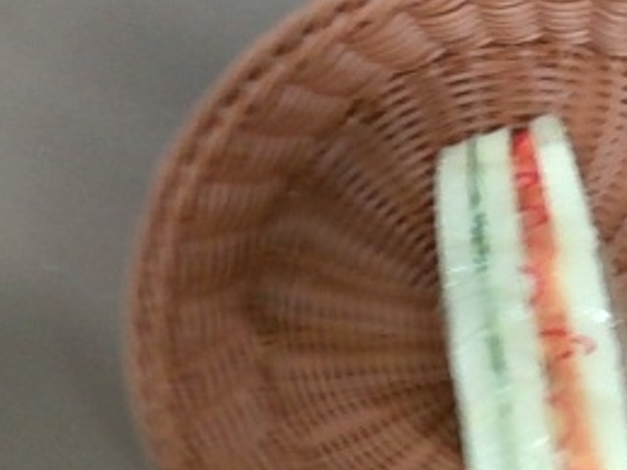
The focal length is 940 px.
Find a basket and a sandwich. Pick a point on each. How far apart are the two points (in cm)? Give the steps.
Basket: pixel (243, 185), depth ≈ 34.7 cm
Sandwich: pixel (538, 367), depth ≈ 28.4 cm
Offset across the image ≈ 11.6 cm
Depth offset = 34.7 − 28.4 = 6.3 cm
Straight-line distance = √(offset across the image² + depth offset²) = √(11.6² + 6.3²) = 13.2 cm
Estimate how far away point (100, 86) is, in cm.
37.1
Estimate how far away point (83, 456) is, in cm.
41.2
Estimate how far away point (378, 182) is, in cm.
35.8
